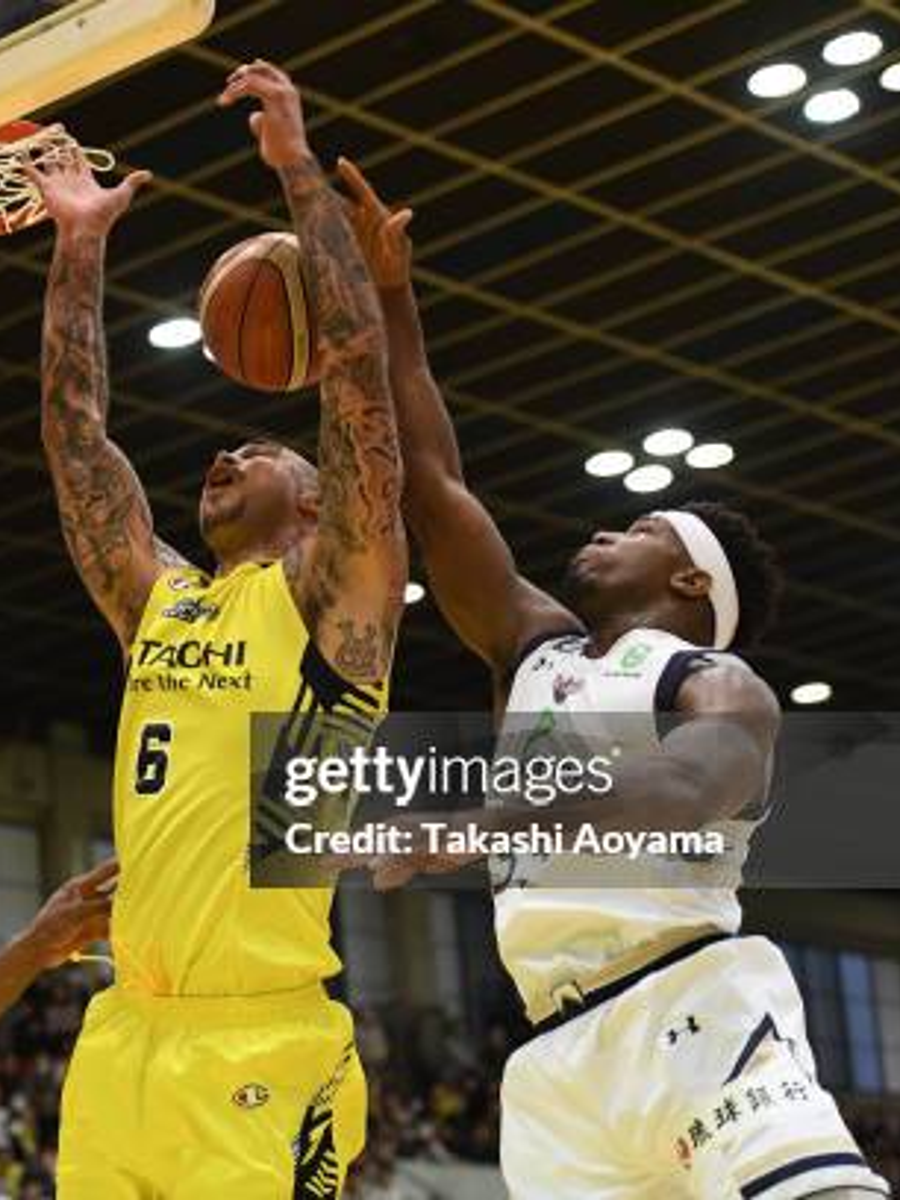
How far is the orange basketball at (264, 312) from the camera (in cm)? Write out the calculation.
Edges: (266, 232), (266, 392)
Physical span ≈ 34.5 cm
Apparent span = 392 - 232 = 160 px
Focal length ≈ 3050 px
Distance from the camera = focal length · physical span / apparent span = 3050 · 34.5 / 160 = 657.7 cm
